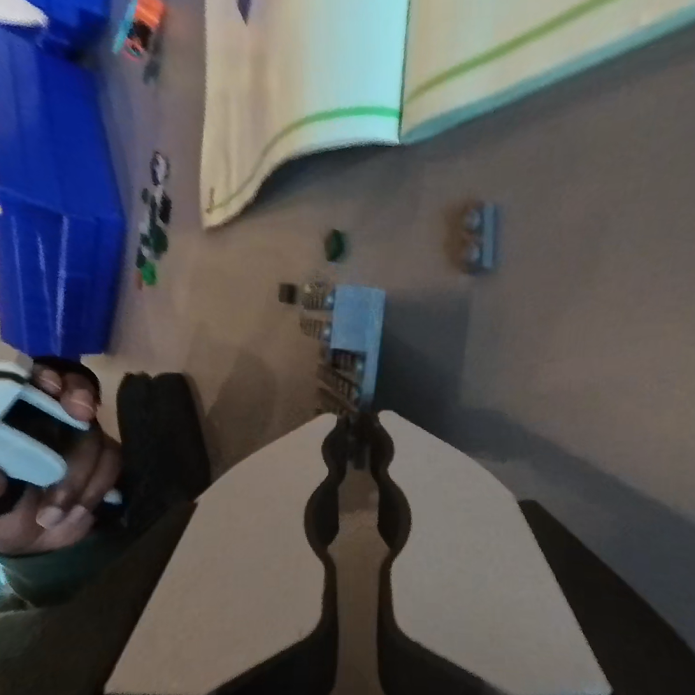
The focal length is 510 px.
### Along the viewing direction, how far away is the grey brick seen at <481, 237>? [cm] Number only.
13.8

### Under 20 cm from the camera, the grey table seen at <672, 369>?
Yes

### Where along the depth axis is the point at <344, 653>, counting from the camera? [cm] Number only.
17.7

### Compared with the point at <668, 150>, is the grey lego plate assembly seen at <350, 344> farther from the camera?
Yes

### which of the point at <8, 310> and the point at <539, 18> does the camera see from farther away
point at <8, 310>

